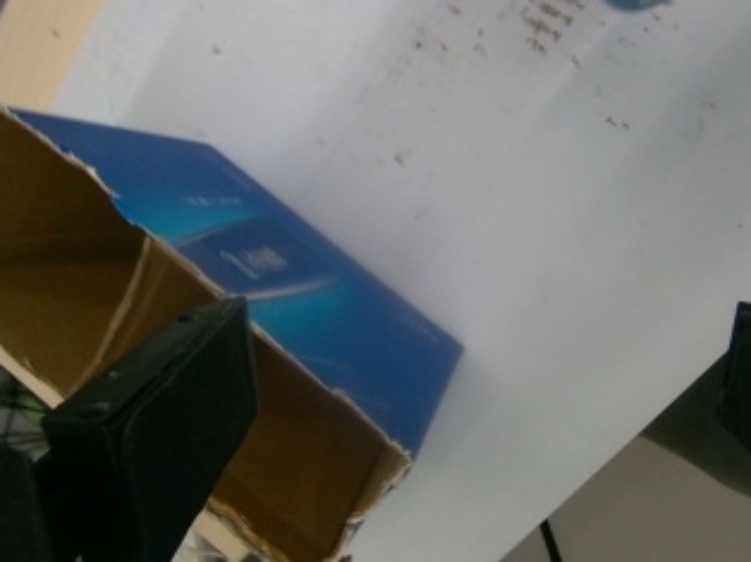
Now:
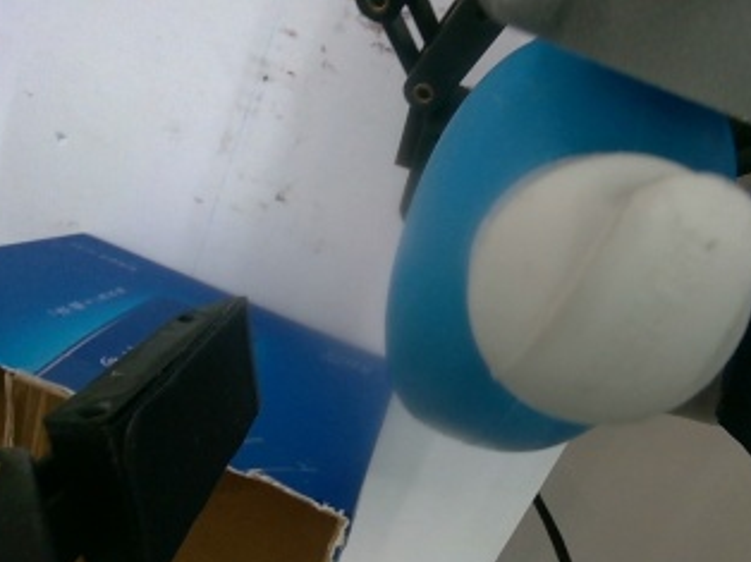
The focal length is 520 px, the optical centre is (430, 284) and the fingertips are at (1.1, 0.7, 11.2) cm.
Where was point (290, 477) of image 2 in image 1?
[368, 406]
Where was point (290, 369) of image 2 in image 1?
[371, 314]
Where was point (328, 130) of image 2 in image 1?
[462, 108]
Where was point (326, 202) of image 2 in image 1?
[440, 174]
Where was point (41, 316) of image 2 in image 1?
[177, 201]
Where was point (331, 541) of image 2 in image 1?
[388, 478]
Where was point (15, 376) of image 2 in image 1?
[154, 241]
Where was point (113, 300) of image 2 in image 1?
[231, 207]
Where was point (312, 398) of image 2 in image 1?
[388, 346]
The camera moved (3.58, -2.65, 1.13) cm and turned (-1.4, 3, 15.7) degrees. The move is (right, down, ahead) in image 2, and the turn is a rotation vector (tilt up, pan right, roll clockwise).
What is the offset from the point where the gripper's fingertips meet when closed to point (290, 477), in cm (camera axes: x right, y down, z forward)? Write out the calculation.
In image 1: (368, 406)
Lens distortion: small
With the camera's turn undone = (368, 406) rotated by (1.4, -3, -15.7) degrees = (375, 409)
Parallax in x = 375 - 290 = 85 px
Pixels from centre = 375 - 430 = -55 px
Depth = (focal length · move right - pixels from centre · move ahead) / parallax = (520 · 3.58 - (-55) · 1.13) / 85 = (1861.6 - (-62.15)) / 85 = 1923.75 / 85 = 22.6 cm
Right of the camera = (x - centre x) · depth / focal length = (290 - 430) · 22.6 / 520 = -6.1 cm
Down from the camera = (y - centre y) · depth / focal length = (477 - 284) · 22.6 / 520 = 8.4 cm
Offset = (right, down, depth) - fingertips = (-6.1, 8.4, 22.6) - (1.1, 0.7, 11.2) = (-7.2, 7.7, 11.4) cm
Would the fingertips close on that exact spot? no
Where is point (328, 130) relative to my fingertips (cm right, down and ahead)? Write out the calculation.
In image 1: (462, 108)
Lens distortion: small
With the camera's turn undone = (462, 108) rotated by (1.4, -3, -15.7) degrees = (384, 95)
Parallax in x = 384 - 328 = 56 px
Pixels from centre = 384 - 430 = -46 px
Depth = (focal length · move right - pixels from centre · move ahead) / parallax = (520 · 3.58 - (-46) · 1.13) / 56 = (1861.6 - (-51.98)) / 56 = 1913.58 / 56 = 34.2 cm
Right of the camera = (x - centre x) · depth / focal length = (328 - 430) · 34.2 / 520 = -6.7 cm
Down from the camera = (y - centre y) · depth / focal length = (130 - 284) · 34.2 / 520 = -10.1 cm
Offset = (right, down, depth) - fingertips = (-6.7, -10.1, 34.2) - (1.1, 0.7, 11.2) = (-7.8, -10.8, 23.0) cm
Would the fingertips close on that exact spot? no
